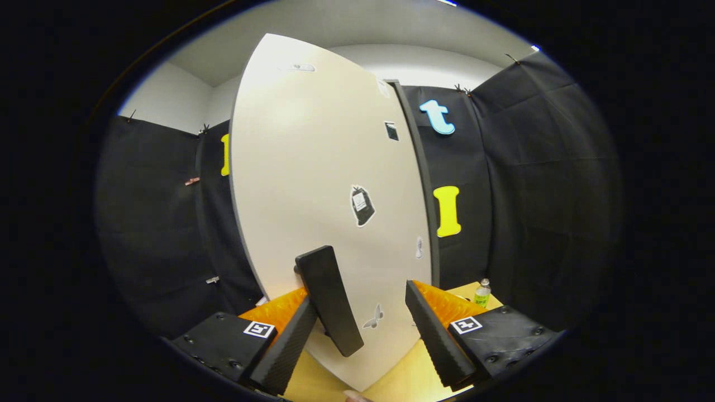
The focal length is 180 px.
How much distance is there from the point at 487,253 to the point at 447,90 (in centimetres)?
110.7

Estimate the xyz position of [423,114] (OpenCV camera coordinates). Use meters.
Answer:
(0.320, -0.566, 0.804)

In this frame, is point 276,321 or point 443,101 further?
point 443,101

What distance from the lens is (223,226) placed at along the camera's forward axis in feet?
2.591

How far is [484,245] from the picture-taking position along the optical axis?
84.4cm

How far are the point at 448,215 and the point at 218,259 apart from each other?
132.3cm

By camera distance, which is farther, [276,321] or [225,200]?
[225,200]

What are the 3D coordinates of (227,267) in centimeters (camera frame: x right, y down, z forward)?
(-78.1, 39.6, 79.8)

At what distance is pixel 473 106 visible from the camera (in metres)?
0.754

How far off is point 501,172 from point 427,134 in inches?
17.95

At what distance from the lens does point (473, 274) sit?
2.837ft

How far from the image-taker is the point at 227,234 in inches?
31.13

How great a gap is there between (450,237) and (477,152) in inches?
21.29

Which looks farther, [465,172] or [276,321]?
[465,172]

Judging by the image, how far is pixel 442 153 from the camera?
2.698 ft

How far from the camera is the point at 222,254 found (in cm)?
79.6

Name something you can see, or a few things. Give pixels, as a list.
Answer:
- white shoe cabinet door [313,167]
- black bar handle [329,301]
- green label [482,301]

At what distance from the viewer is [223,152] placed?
782 millimetres
